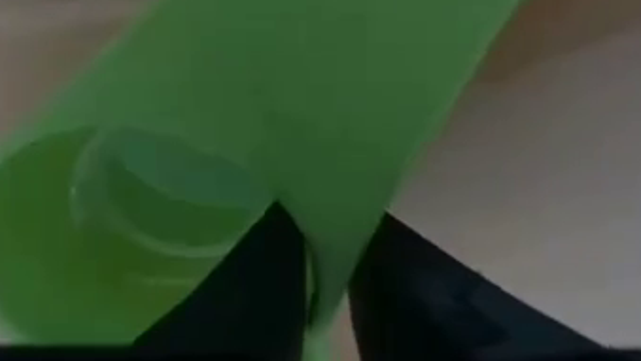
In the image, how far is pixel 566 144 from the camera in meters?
0.103

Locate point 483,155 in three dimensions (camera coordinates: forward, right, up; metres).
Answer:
(0.107, 0.028, 0.004)

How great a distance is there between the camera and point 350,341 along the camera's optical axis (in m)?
0.145

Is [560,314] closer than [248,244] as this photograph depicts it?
No

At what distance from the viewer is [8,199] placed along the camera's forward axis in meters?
0.110

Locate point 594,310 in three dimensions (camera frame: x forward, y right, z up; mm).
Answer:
(125, 53, -25)

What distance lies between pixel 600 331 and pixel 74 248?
0.106 metres

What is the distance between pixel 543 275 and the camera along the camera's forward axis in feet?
0.399

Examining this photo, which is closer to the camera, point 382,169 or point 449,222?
point 382,169

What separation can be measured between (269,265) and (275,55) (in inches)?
1.25

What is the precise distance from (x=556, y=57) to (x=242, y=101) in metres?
0.048

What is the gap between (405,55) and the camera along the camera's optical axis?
0.293ft

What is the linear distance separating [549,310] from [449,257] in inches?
2.14

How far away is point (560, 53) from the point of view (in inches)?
3.68

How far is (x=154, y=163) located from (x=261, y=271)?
0.047 m

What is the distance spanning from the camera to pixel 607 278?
12.0cm

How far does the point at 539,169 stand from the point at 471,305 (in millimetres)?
45

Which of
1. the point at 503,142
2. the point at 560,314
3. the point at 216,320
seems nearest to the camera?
the point at 216,320

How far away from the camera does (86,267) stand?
0.120m

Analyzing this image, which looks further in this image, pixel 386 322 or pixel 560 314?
pixel 560 314

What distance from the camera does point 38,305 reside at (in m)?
0.115

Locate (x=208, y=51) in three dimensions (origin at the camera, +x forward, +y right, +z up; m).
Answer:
(0.092, -0.017, 0.020)

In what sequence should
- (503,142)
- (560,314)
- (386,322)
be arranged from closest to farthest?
(386,322) → (503,142) → (560,314)
